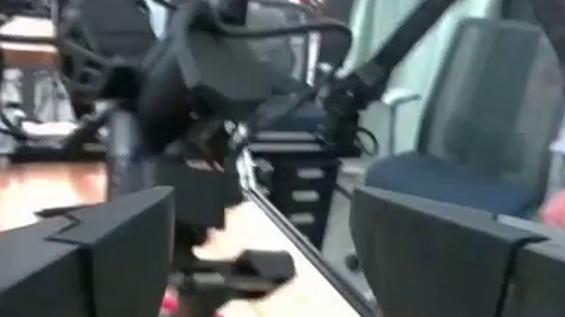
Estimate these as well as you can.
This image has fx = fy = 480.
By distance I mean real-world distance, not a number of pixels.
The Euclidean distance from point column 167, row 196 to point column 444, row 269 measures 0.05 m.
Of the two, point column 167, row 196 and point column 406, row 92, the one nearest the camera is point column 167, row 196.
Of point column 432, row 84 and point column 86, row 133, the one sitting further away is point column 432, row 84.
